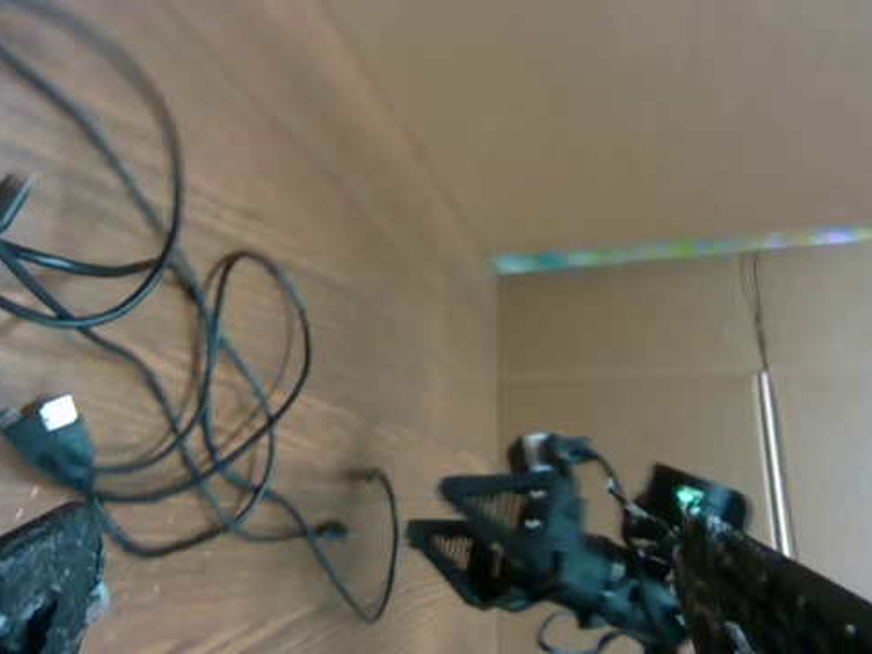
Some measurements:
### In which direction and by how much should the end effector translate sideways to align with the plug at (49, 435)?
Taken left-right from the claw, the plug at (49, 435) is located 16.0 centimeters left.

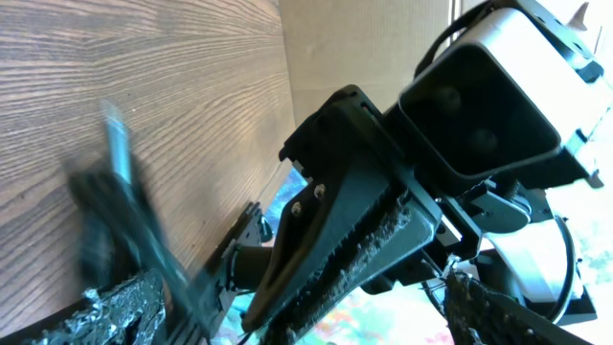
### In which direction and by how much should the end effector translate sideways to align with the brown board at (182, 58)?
Taken left-right from the claw, the brown board at (182, 58) is located 16.0 centimeters left.

